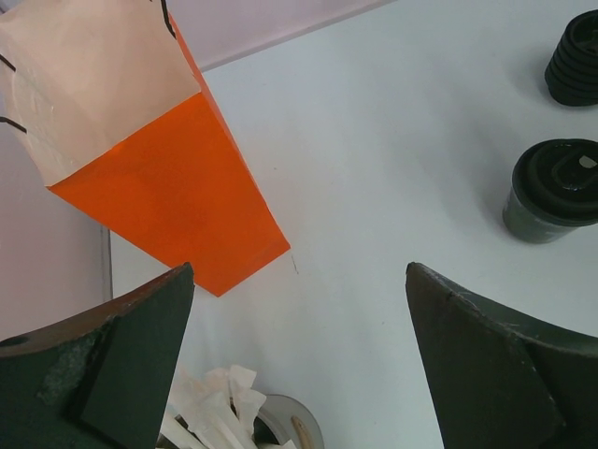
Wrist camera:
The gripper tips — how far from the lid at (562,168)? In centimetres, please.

30.3 centimetres

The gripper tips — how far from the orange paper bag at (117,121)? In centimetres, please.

38.5 centimetres

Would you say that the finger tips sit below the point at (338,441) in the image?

no

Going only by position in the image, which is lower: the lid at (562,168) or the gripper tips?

the gripper tips

